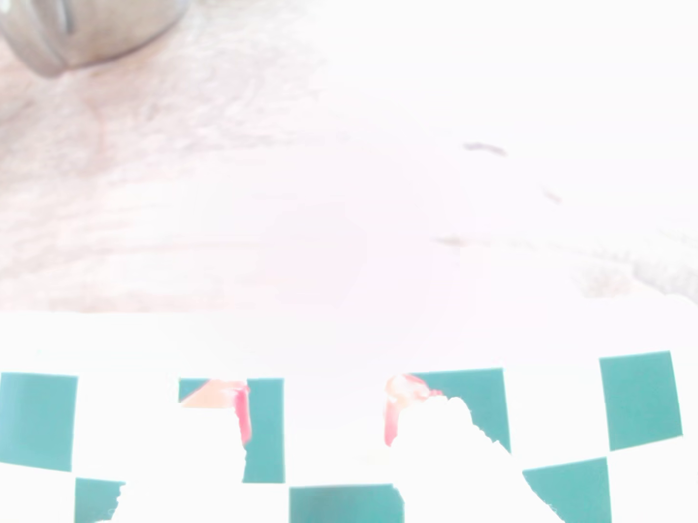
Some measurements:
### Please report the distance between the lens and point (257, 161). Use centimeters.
24.1 cm.

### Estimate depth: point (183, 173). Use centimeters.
23.7 cm.

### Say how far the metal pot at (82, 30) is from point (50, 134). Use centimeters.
5.5 cm.

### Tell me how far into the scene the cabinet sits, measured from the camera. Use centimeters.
Not in the image.

